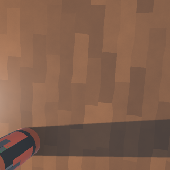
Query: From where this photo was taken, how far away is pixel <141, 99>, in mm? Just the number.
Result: 249
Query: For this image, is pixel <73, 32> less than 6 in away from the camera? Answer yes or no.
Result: no
